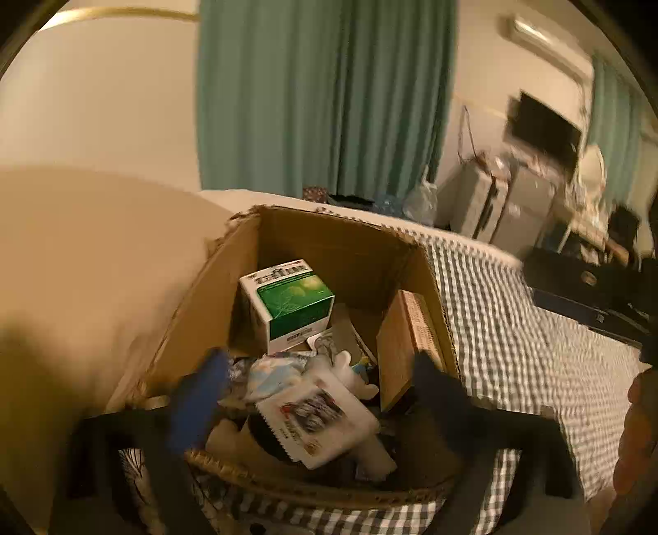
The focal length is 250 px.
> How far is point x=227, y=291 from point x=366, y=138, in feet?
Estimated: 6.8 feet.
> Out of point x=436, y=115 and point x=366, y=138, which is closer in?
Point x=436, y=115 is nearer.
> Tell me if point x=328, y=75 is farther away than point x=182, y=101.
Yes
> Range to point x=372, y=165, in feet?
It's 6.5 feet away.
